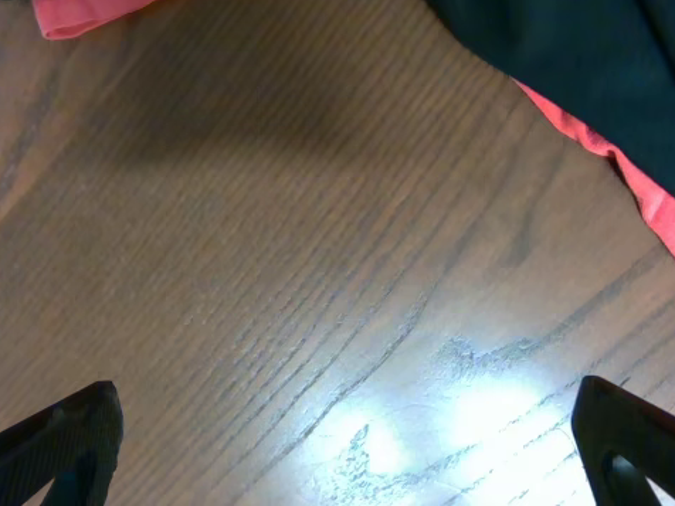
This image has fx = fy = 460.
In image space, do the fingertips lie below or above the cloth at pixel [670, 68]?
Below.
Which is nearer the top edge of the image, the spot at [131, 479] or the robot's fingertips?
The robot's fingertips.
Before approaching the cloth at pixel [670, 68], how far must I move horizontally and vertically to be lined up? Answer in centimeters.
Right 12.9 centimetres / up 6.1 centimetres.
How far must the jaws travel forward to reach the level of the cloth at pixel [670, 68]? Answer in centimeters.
Roughly 12.3 centimetres.
